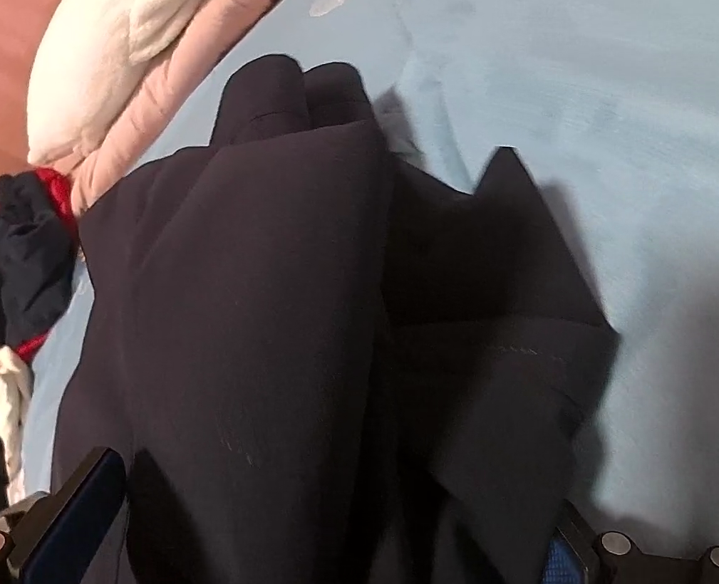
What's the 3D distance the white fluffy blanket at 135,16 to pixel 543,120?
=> 52.2 cm.
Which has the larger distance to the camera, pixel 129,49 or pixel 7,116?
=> Pixel 7,116.
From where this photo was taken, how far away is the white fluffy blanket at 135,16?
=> 41.8 cm.
